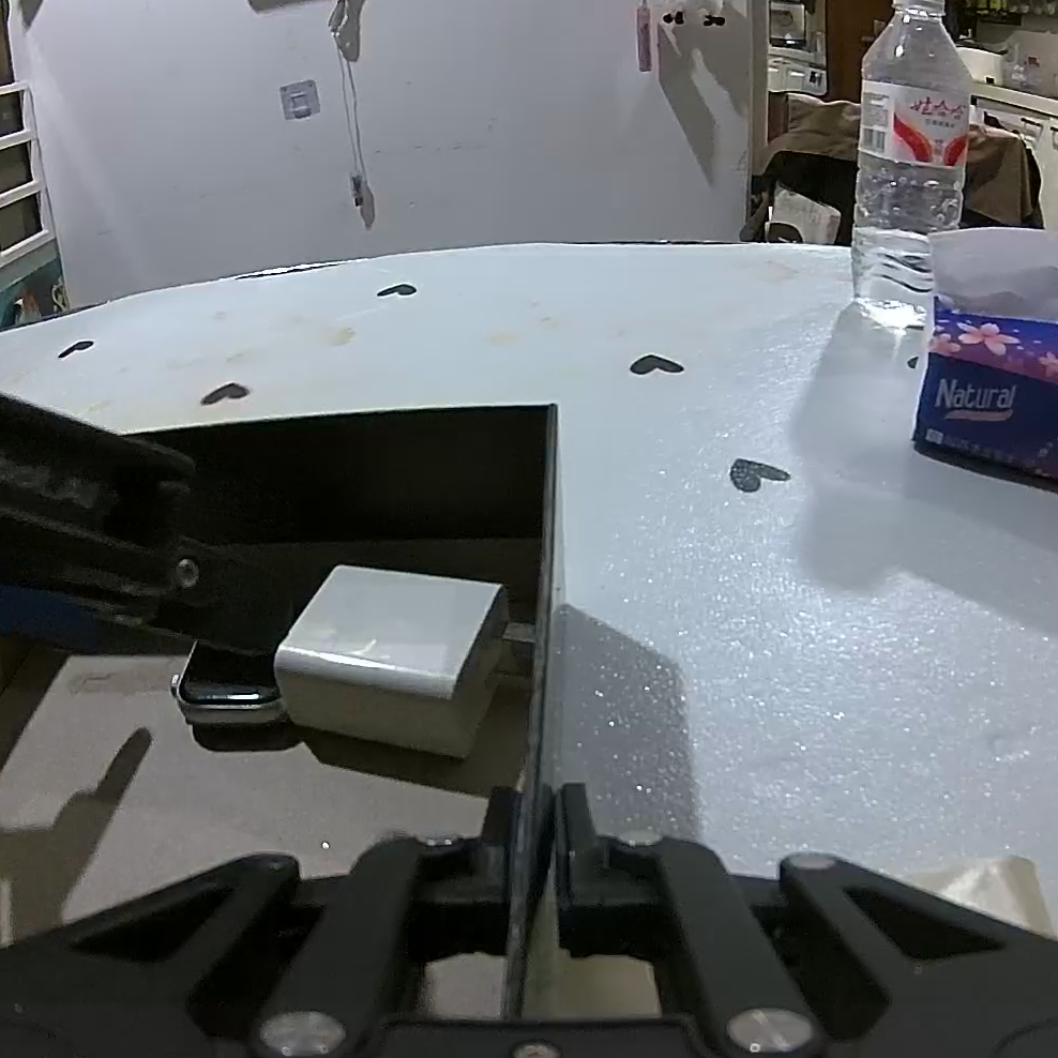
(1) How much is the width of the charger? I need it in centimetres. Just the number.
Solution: 5.5
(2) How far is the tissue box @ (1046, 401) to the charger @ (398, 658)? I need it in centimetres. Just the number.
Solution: 27.3
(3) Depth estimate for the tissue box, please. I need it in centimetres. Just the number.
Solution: 27.3
